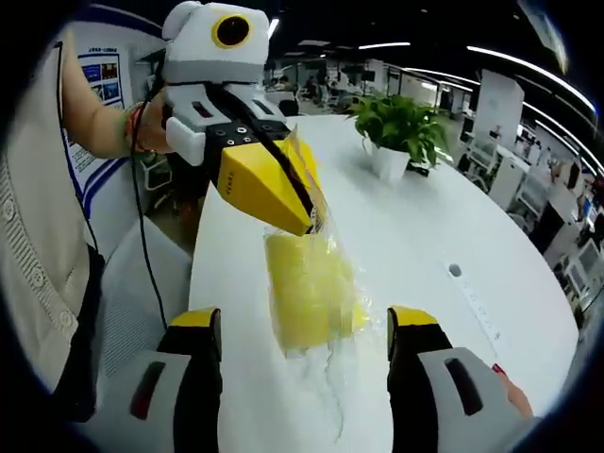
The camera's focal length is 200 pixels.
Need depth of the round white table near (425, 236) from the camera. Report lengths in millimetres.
466
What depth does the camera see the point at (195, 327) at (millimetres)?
78
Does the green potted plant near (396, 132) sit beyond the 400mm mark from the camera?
yes
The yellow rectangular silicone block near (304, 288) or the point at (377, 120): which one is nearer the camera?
yellow rectangular silicone block near (304, 288)
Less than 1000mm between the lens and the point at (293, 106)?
no
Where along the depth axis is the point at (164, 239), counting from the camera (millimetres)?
361
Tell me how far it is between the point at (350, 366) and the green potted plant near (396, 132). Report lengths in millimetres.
600
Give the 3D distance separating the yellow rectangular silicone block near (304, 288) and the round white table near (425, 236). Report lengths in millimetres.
500
